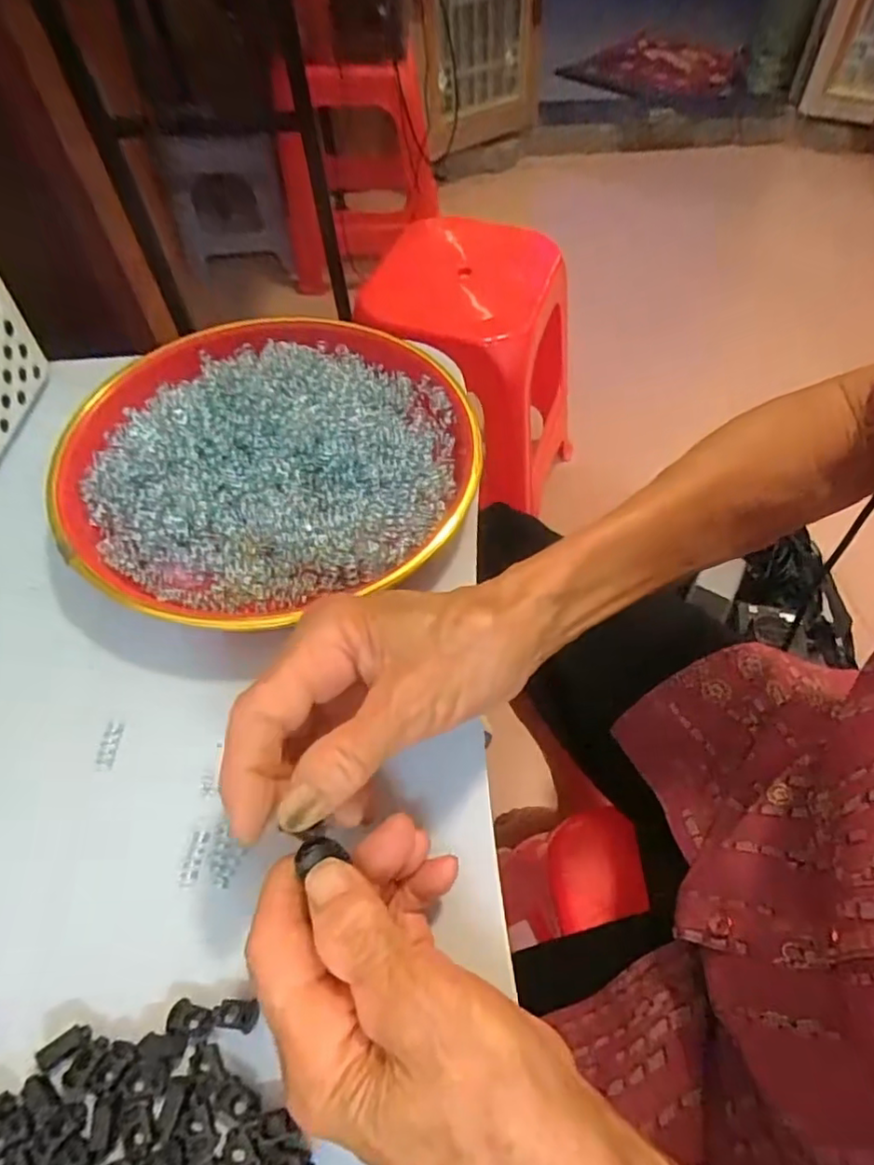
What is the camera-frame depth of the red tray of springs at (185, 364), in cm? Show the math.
Opposite edges: (48, 471), (483, 468)
Physical size across the line of sight ~ 23.8 cm
Apparent size = sqrt((483 - 48)**2 + (471 - 468)**2) = 435 px
Focal length ~ 620 px
Distance from the camera = focal length * physical size / apparent size = 620 * 23.8 / 435 = 33.9 cm
